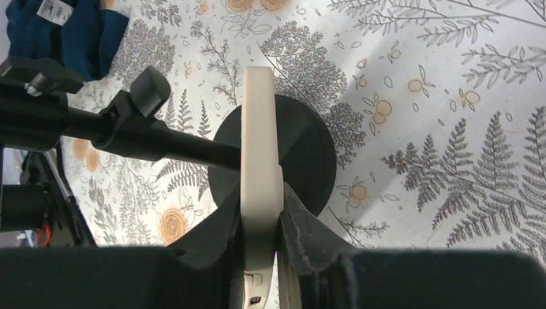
**Question:** If I'm looking through this camera, how far away is the spot at pixel (180, 22)?
**Answer:** 36.0 centimetres.

**Question:** Does the gap between the lens and the spot at pixel (435, 24) exceed 10 centimetres?
**Answer:** Yes.

**Question:** am i right that the spot at pixel (406, 129) is further from camera than the spot at pixel (14, 70)
**Answer:** Yes.

